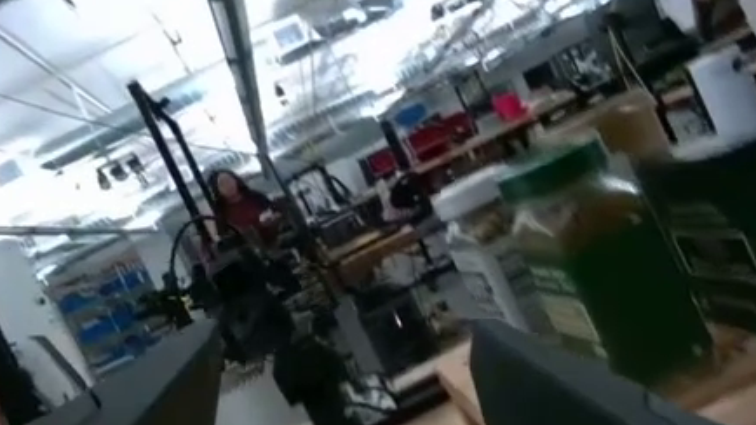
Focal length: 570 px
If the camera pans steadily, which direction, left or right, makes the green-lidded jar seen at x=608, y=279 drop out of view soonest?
Left.
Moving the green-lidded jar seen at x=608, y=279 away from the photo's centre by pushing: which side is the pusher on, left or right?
Left.
